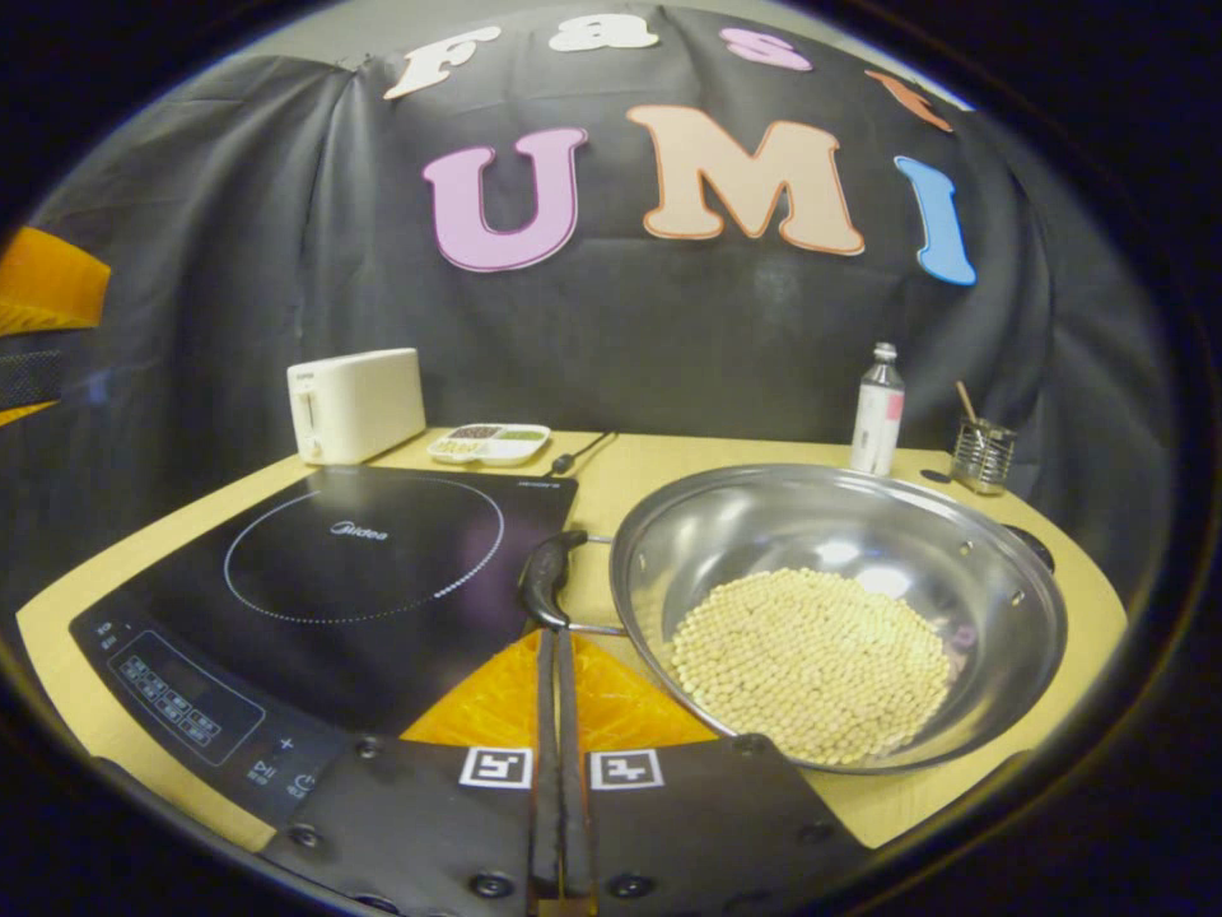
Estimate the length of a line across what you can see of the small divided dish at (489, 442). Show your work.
Actual span ≈ 16.3 cm
Edges: (429, 445), (546, 445)
Span in the image = 546 − 429 = 117 px
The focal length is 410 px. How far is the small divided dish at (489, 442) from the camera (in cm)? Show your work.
Depth = focal length × actual span / span in the image = 410 × 16.3 / 117 = 57.1 cm
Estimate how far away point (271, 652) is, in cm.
13.5
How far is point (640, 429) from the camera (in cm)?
65.4
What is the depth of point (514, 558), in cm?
23.0
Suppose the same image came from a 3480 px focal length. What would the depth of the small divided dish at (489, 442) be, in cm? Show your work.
Depth = focal length × actual span / span in the image = 3480 × 16.3 / 117 = 484.8 cm
